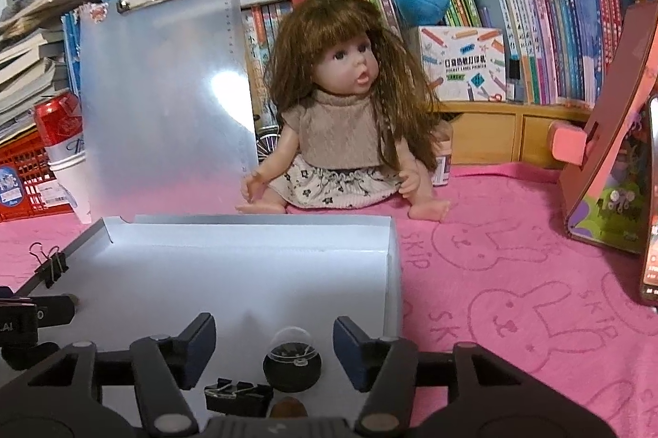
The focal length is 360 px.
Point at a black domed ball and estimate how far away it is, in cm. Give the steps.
Position in the image: (292, 363)
Edges: (263, 370), (321, 364)
Apparent span = sqrt((321 - 263)^2 + (370 - 364)^2) = 58 px
Real span: about 3.3 cm
Distance = focal length * real span / apparent span = 360 * 3.3 / 58 = 20.5 cm
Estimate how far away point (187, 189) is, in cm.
41.7
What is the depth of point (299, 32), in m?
0.288
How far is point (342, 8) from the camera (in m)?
0.278
